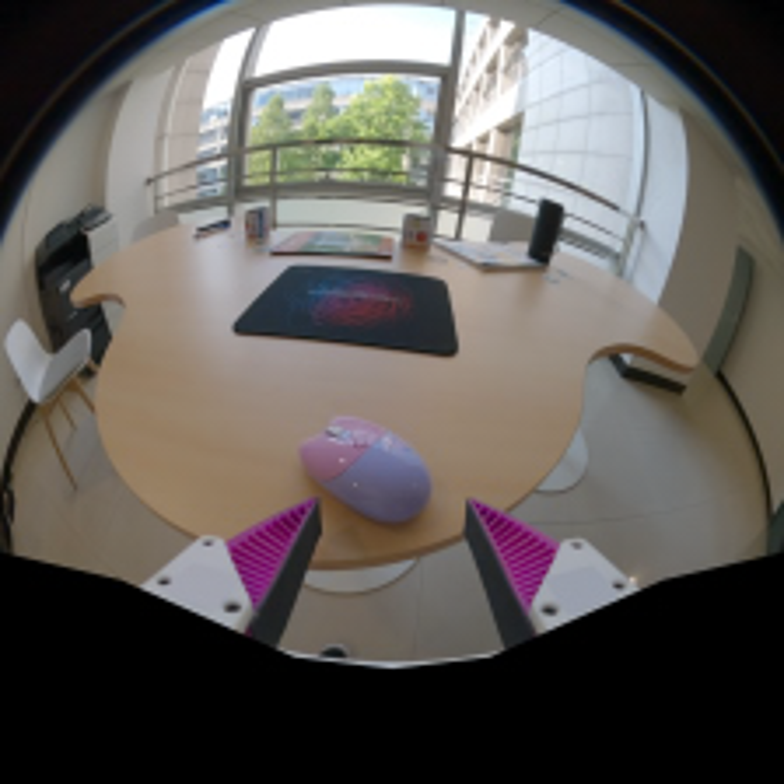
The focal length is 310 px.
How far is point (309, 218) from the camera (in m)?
1.865
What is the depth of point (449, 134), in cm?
137.8
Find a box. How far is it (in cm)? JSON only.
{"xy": [257, 225], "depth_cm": 67.5}
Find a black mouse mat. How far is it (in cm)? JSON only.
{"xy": [351, 309], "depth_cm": 42.1}
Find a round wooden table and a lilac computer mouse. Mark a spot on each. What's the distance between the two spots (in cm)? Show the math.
Round wooden table: at (211, 404), depth ≈ 26.5 cm
Lilac computer mouse: at (365, 467), depth ≈ 20.0 cm
Difference across the image ≈ 16.5 cm
Depth difference = 26.5 − 20.0 = 6.5 cm
Straight-line distance = √(difference across the image² + depth difference²) = √(16.5² + 6.5²) = 17.7 cm
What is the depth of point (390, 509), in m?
0.194
